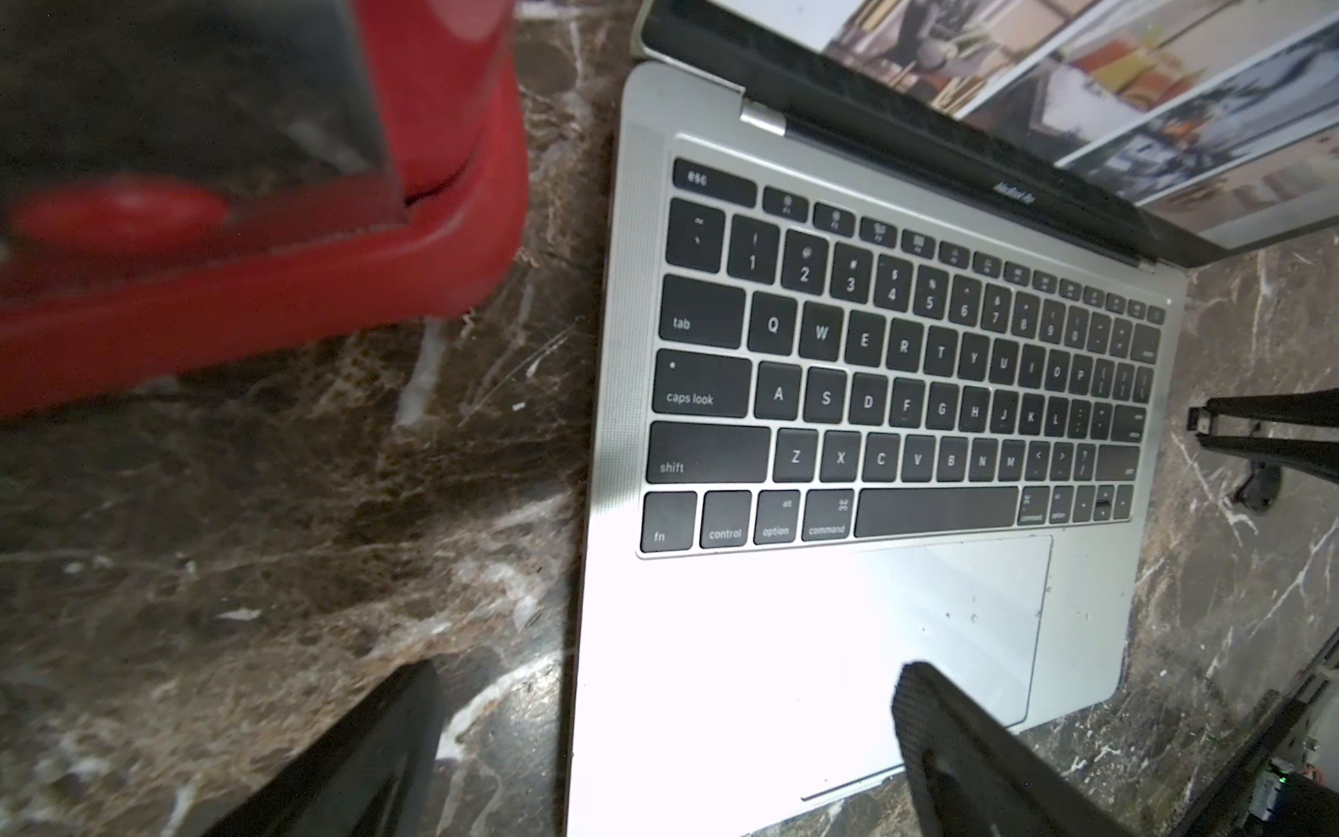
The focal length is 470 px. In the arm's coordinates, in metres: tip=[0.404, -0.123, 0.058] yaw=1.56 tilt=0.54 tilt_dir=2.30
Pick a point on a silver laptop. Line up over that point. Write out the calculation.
Silver laptop: at (927, 193)
Going straight down, the gripper lands at: (607, 597)
Gap right in the image ~ 0.114 m
Gap up in the image ~ 0.113 m
Image right, in the arm's axes = (cos(yaw), sin(yaw)) = (cos(1.56), sin(1.56)) = (0.011, 1.000)
Image up, in the arm's axes = (-sin(yaw), cos(yaw)) = (-1.000, 0.011)
Move = gap right * image right + gap up * image up = 0.114 * (0.011, 1.000) + 0.113 * (-1.000, 0.011) = (-0.112, 0.115) m
Goal = tip + move = (0.404, -0.123) + (-0.112, 0.115) = (0.292, -0.008) m
Distance to move = sqrt((-0.112)**2 + 0.115**2) = 0.161 m
Lined up to begin with (within 0.02 m)? 0.161 >= 0.02, so no
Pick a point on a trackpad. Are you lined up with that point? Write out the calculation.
Trackpad: at (946, 605)
Going straight down, the gripper lands at: (607, 597)
Gap right in the image ~ 0.141 m
Gap up in the image ~ -0.031 m
Image right, in the arm's axes = (cos(yaw), sin(yaw)) = (cos(1.56), sin(1.56)) = (0.011, 1.000)
Image up, in the arm's axes = (-sin(yaw), cos(yaw)) = (-1.000, 0.011)
Move = gap right * image right + gap up * image up = 0.141 * (0.011, 1.000) + (-0.031) * (-1.000, 0.011) = (0.033, 0.141) m
Goal = tip + move = (0.404, -0.123) + (0.033, 0.141) = (0.437, 0.018) m
Distance to move = sqrt(0.033**2 + 0.141**2) = 0.145 m
Lined up (within 0.02 m)? 0.145 >= 0.02, so no
